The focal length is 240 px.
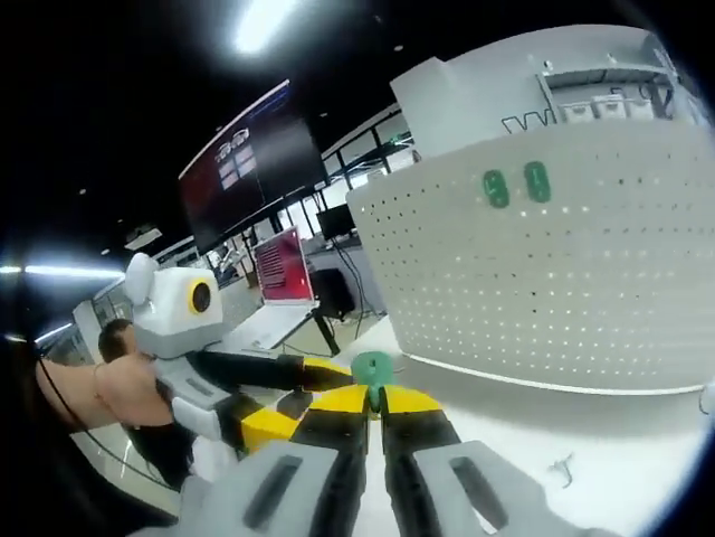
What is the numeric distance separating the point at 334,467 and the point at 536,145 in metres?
0.29

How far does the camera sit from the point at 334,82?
207.9 cm

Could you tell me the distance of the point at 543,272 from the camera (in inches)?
9.17

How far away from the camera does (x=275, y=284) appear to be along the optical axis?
2.683 ft

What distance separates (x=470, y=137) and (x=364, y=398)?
2822 mm

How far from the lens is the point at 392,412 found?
8.0 cm

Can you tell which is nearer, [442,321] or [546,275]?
[546,275]

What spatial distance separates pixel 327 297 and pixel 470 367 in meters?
2.31

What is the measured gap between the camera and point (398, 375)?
469 mm

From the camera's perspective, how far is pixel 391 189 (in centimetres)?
34.2

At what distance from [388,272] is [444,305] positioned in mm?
120

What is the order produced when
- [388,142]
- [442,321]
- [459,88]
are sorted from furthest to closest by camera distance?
[388,142] → [459,88] → [442,321]

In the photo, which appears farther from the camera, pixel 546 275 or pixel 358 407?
pixel 546 275

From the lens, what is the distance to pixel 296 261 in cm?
70.5

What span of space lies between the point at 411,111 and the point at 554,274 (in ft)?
9.59

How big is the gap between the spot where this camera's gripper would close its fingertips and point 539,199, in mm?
232

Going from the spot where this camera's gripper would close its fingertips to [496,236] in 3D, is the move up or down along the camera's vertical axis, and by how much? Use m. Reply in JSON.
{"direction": "up", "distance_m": 0.102}

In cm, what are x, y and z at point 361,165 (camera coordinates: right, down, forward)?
(-21.6, -211.2, 422.0)

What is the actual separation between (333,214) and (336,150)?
242.5 centimetres

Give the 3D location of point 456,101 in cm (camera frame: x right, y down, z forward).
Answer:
(94.4, -195.6, 202.0)

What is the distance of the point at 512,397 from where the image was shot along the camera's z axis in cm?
30.1

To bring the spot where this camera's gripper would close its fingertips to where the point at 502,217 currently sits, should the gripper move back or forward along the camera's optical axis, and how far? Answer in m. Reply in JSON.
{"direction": "forward", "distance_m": 0.117}

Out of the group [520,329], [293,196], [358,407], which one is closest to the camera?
[358,407]

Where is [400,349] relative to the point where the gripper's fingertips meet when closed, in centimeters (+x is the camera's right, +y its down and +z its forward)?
(5.6, 12.6, 42.3)

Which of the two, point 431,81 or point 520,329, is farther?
point 431,81

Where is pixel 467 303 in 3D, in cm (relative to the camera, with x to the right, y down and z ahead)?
(14.4, 4.4, 33.7)

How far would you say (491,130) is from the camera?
6.543ft
